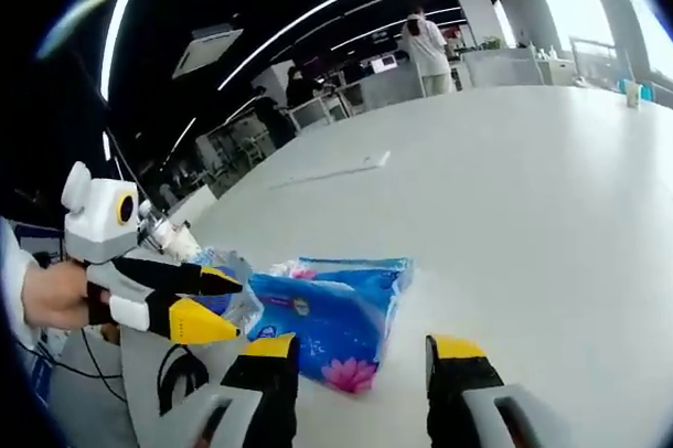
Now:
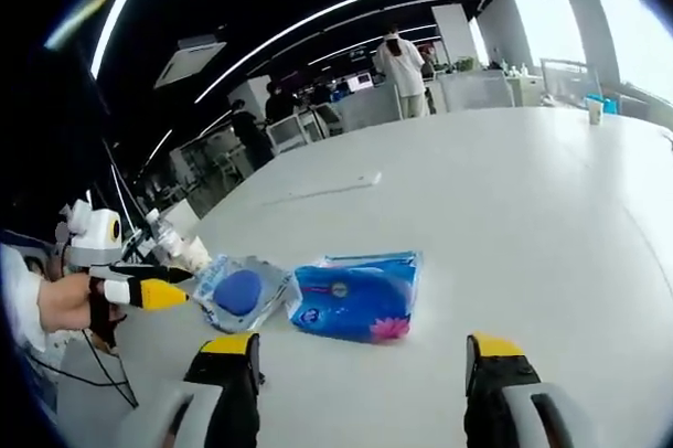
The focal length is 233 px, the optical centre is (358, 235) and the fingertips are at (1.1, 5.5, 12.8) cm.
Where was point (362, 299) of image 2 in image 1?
[326, 323]
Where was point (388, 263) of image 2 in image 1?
[369, 274]
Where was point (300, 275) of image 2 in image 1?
[254, 284]
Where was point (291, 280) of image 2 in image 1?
[246, 289]
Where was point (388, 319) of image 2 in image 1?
[351, 361]
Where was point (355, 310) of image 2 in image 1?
[318, 336]
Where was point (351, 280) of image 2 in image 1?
[313, 298]
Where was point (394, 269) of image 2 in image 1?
[367, 291]
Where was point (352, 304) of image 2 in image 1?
[314, 326]
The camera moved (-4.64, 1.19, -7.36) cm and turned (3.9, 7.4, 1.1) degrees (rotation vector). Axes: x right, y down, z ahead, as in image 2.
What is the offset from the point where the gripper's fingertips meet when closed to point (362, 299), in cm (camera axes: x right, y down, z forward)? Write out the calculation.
Same point in image 1: (326, 323)
Lens distortion: small
Corrected for the turn = (326, 323) rotated by (-3.9, -7.4, -1.1) degrees = (295, 345)
Shift in x = 295 - 362 = -67 px
Pixels from centre = 295 - 358 = -63 px
Depth = (focal length · move right - pixels from centre · move ahead) / shift = (233 · (-4.64) - (-63) · (-7.36)) / (-67) = (-1081.12 - 463.68) / (-67) = -1544.8 / (-67) = 23.1 cm
Right of the camera ≈ 0.4 cm
Down from the camera ≈ 6.6 cm
Offset = (right, down, depth) - fingertips = (0.4, 6.6, 23.1) - (1.1, 5.5, 12.8) = (-0.7, 1.1, 10.3) cm
Between the fingers? no
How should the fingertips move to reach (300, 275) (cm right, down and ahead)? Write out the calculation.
Same point in image 1: (254, 284)
Lens distortion: small
Corrected for the turn = (254, 284) rotated by (-3.9, -7.4, -1.1) degrees = (214, 307)
Shift in x = 214 - 300 = -86 px
Pixels from centre = 214 - 358 = -144 px
Depth = (focal length · move right - pixels from centre · move ahead) / shift = (233 · (-4.64) - (-144) · (-7.36)) / (-86) = (-1081.12 - 1059.84) / (-86) = -2140.96 / (-86) = 24.9 cm
Right of the camera ≈ -6.4 cm
Down from the camera ≈ 4.5 cm
Offset = (right, down, depth) - fingertips = (-6.4, 4.5, 24.9) - (1.1, 5.5, 12.8) = (-7.5, -1.0, 12.1) cm
Between the fingers? no
